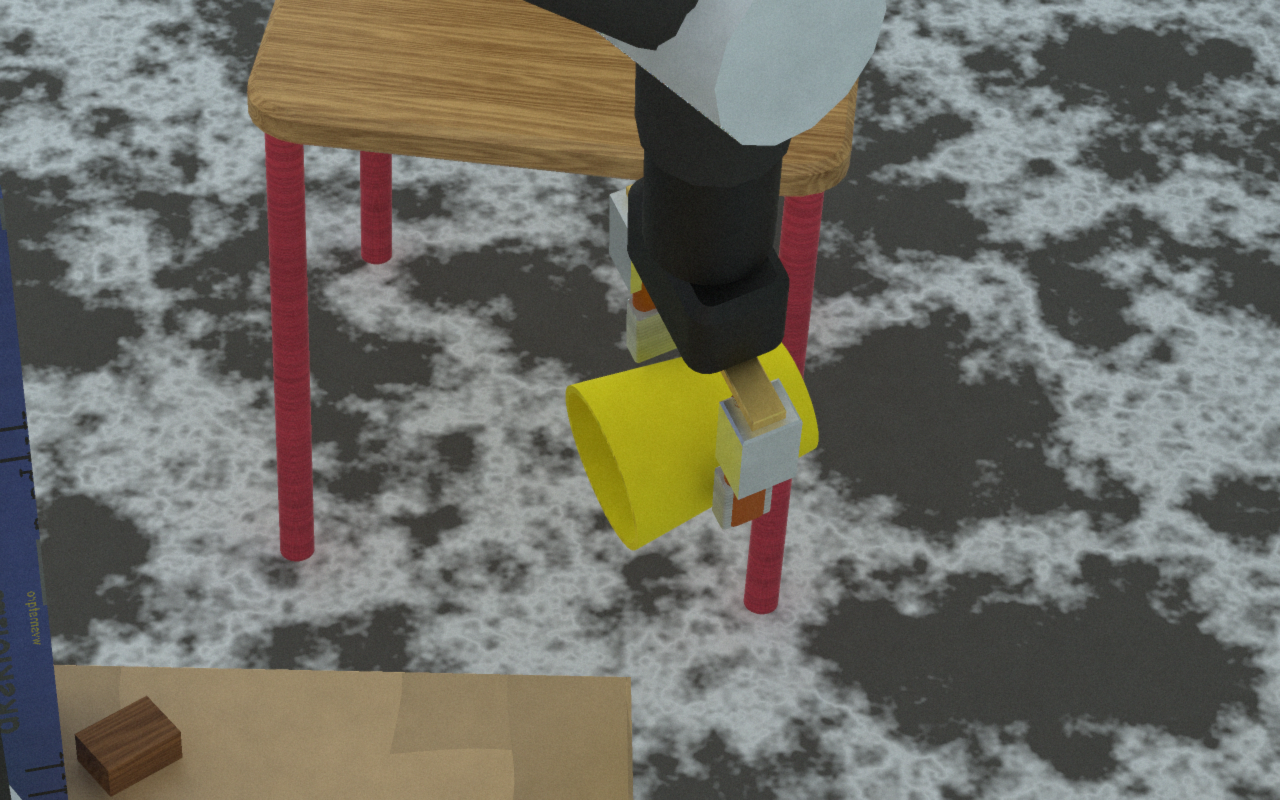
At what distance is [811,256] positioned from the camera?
2339mm

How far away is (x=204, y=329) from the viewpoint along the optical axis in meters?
2.810

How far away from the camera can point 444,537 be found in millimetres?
2635

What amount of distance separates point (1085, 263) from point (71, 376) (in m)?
0.920

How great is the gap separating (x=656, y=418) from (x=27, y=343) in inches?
67.20

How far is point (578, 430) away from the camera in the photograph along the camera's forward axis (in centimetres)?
121.5

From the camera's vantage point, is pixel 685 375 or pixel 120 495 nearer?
pixel 685 375

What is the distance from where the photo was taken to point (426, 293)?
2.860 meters

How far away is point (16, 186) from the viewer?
9.655 feet

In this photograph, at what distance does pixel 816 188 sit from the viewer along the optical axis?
2290mm

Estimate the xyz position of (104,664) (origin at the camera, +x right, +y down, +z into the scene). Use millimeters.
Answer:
(-419, 207, 2512)

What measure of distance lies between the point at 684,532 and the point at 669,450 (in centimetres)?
149.1

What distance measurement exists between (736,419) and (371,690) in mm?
229

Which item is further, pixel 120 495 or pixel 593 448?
pixel 120 495

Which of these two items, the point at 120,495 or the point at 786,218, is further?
the point at 120,495

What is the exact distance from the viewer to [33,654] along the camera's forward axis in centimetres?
113.4

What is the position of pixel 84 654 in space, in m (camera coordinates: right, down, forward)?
(-0.436, 0.200, 2.519)

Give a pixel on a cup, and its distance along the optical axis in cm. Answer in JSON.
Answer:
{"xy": [663, 440], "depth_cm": 116.4}
